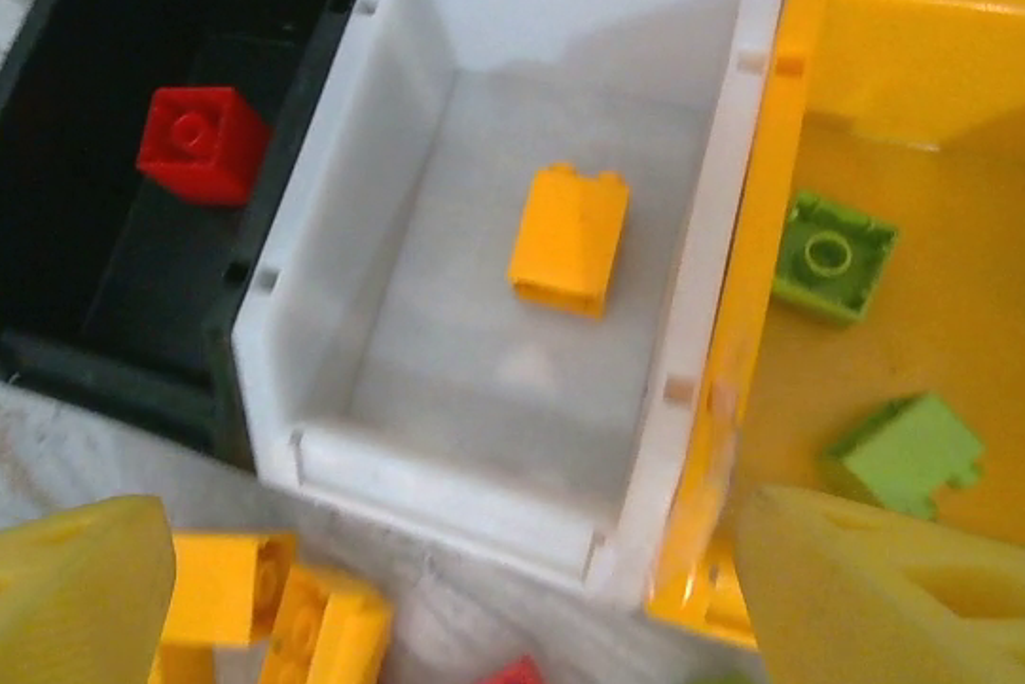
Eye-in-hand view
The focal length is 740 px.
> If the red lego @ (203, 144) should be pushed away from the orange lego @ (569, 239), do the fingers go on its right or left side in the camera image?
right
> Which of the orange lego @ (569, 239) or the black bin @ (65, 171) would a compact lightbox less easily hold for photographing?
the black bin
> Placing ten identical items end to end, which would make the shorter row: ten of the orange lego @ (569, 239) or the black bin @ (65, 171)?
the orange lego
